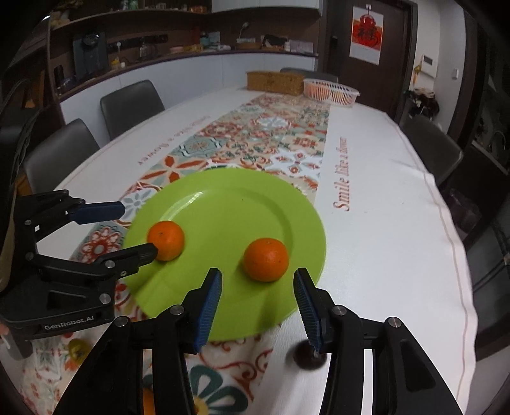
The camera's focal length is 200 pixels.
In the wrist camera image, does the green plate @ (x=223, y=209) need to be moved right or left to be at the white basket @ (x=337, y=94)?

right

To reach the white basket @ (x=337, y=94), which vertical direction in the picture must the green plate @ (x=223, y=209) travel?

up

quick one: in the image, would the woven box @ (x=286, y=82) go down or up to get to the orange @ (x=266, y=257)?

down

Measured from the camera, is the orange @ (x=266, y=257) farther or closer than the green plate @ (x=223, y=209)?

closer

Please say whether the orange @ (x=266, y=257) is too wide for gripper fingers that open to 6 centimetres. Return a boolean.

false

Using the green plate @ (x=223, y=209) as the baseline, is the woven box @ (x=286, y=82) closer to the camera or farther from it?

farther

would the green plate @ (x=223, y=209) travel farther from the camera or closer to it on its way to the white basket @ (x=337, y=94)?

farther

